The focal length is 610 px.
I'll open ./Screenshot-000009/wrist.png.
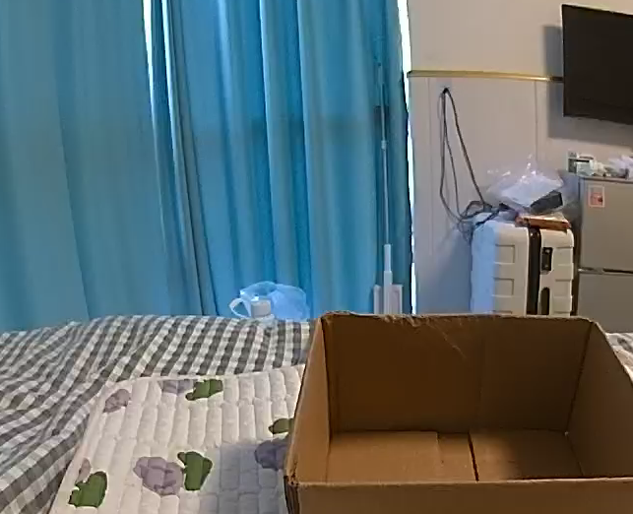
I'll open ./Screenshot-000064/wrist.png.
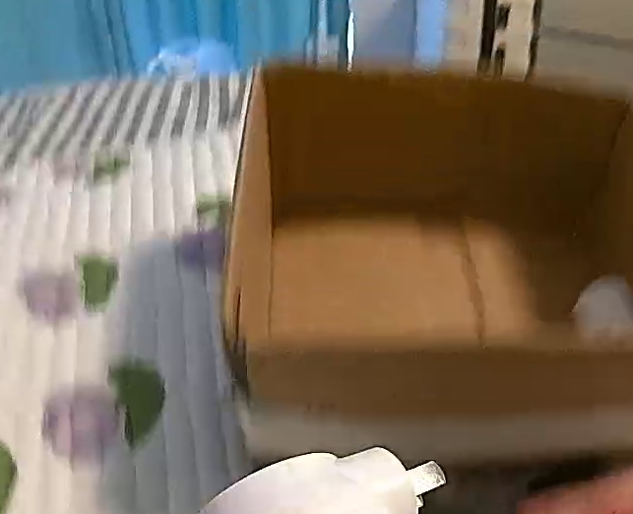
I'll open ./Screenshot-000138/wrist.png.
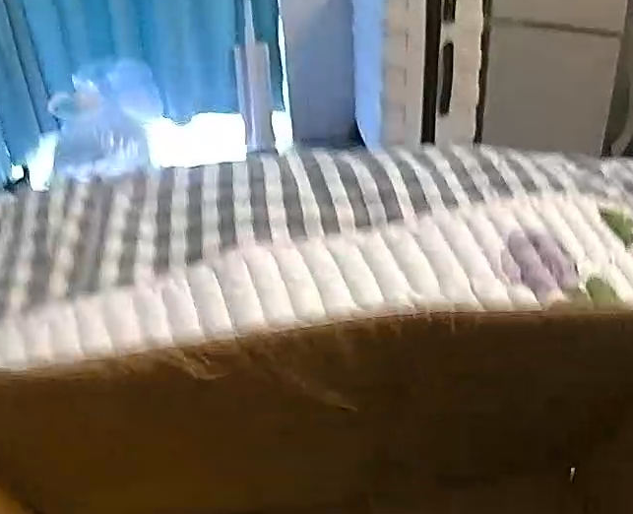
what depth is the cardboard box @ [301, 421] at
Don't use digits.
sixteen centimetres
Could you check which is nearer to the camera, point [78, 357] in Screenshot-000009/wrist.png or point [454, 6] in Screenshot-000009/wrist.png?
point [78, 357] in Screenshot-000009/wrist.png
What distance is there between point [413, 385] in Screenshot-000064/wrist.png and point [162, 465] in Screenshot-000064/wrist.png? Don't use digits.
thirteen centimetres
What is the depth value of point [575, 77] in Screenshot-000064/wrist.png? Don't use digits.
one hundred sixty-nine centimetres
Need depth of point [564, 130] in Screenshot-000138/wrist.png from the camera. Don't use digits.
one hundred sixty-five centimetres
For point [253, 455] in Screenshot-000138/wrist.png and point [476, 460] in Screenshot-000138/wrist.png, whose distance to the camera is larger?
point [476, 460] in Screenshot-000138/wrist.png
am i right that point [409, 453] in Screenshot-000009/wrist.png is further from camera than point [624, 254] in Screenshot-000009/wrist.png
no
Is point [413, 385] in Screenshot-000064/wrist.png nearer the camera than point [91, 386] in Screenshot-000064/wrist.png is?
yes
